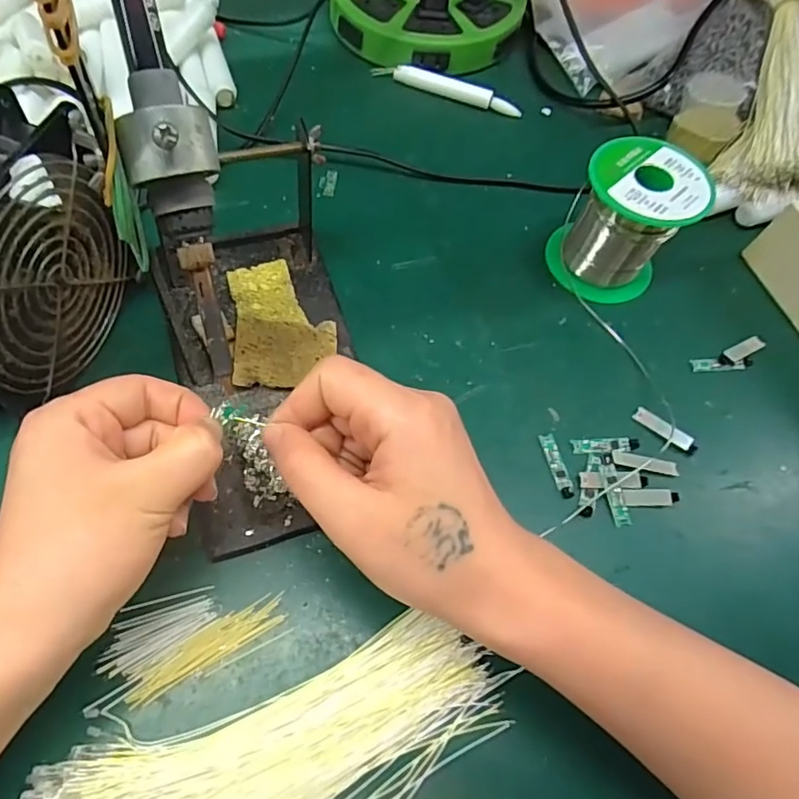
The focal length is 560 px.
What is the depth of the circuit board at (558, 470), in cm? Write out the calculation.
Opposite edges: (543, 435), (570, 498)
True size ≈ 3.7 cm
Size in the image = √((570 − 543)² + (498 − 435)²) = 69 px
Depth = focal length × true size / size in the image = 560 × 3.7 / 69 = 30.0 cm
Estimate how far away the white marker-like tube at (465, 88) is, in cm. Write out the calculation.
Opposite edges: (392, 70), (520, 111)
True size ≈ 10.6 cm
Size in the image = √((520 − 392)² + (111 − 70)²) = 134 px
Depth = focal length × true size / size in the image = 560 × 10.6 / 134 = 44.3 cm
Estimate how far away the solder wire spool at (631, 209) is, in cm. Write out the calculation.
Opposite edges: (674, 145), (578, 296)
True size ≈ 10.8 cm
Size in the image = √((674 − 578)² + (296 − 145)²) = 179 px
Depth = focal length × true size / size in the image = 560 × 10.8 / 179 = 33.8 cm
